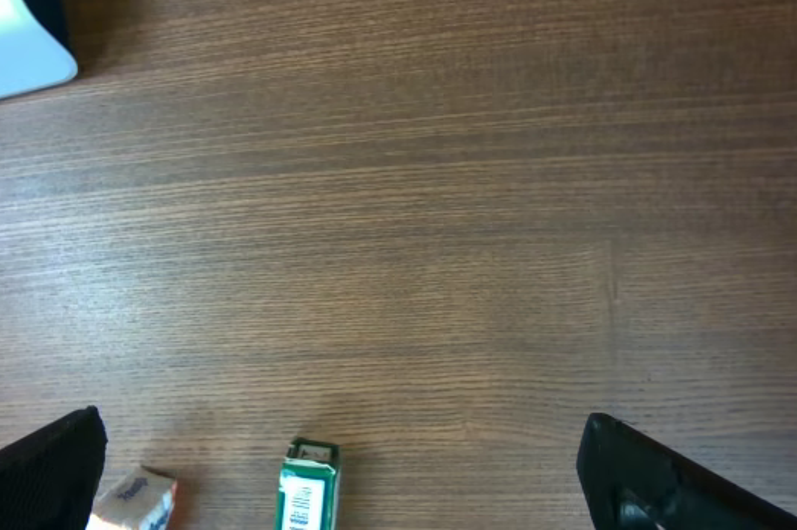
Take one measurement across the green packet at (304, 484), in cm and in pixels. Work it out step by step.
Actual size ≈ 2.8 cm
Opposite edges: (278, 482), (338, 488)
Size in pixels = √((338 − 278)² + (488 − 482)²) = 60 px
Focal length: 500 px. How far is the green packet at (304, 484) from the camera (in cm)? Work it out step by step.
Distance = focal length × actual size ÷ size in pixels = 500 × 2.8 ÷ 60 = 23.3 cm
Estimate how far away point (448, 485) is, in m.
0.25
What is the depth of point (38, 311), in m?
0.28
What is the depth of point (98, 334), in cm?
27.1
